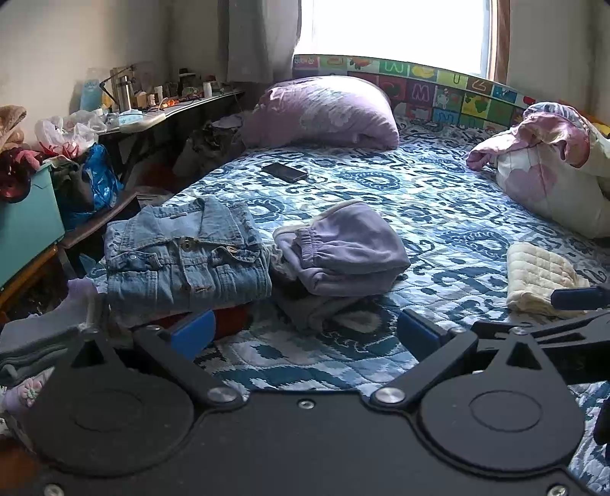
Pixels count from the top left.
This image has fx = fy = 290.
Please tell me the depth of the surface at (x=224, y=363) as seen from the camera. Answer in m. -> 0.377 meters or so.
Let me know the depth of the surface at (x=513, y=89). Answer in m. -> Around 1.151 meters.
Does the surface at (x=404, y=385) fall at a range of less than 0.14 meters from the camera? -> yes
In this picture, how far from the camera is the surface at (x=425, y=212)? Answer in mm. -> Maybe 744 millimeters.
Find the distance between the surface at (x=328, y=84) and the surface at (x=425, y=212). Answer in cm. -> ~85.6 centimeters
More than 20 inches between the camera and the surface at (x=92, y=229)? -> yes
